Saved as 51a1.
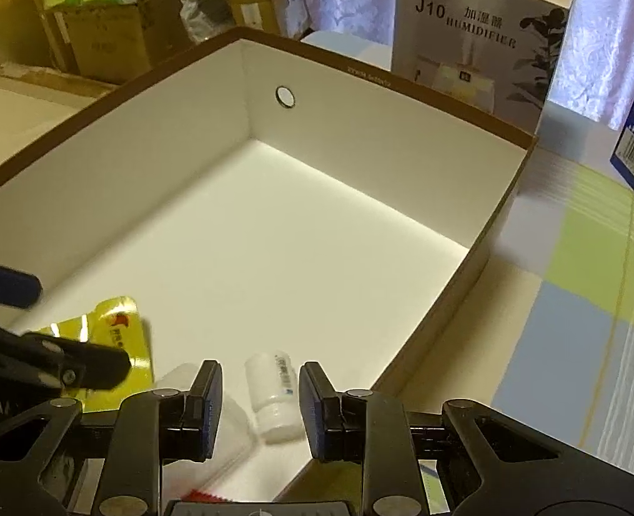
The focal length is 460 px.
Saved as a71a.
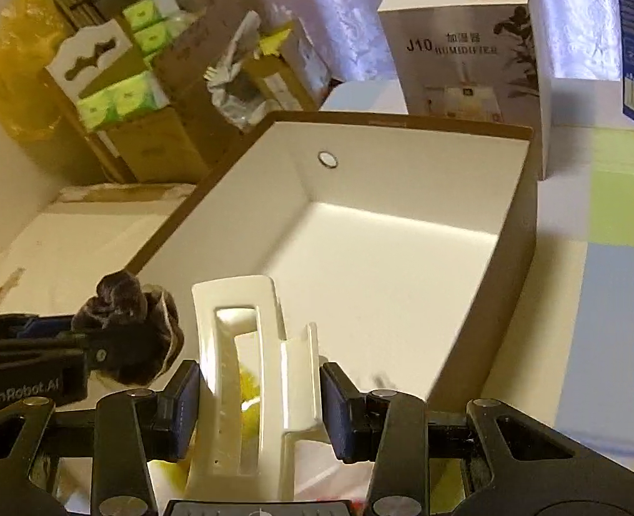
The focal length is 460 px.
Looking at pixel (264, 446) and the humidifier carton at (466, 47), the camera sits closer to pixel (264, 446).
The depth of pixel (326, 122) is 39.6 cm.
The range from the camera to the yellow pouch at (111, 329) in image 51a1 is 27.9 cm.
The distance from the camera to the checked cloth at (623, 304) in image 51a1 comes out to 31.6 cm.
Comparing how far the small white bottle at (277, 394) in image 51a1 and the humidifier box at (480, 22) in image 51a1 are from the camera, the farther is the humidifier box.
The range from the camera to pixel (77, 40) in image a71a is 117.9 cm.
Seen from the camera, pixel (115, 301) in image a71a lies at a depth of 21.0 cm.
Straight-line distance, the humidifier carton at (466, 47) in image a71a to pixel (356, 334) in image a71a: 25.4 cm.
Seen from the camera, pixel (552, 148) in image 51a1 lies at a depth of 43.7 cm.
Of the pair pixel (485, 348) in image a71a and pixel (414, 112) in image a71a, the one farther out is pixel (414, 112) in image a71a.
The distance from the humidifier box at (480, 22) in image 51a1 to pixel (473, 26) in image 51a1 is 0.7 cm.
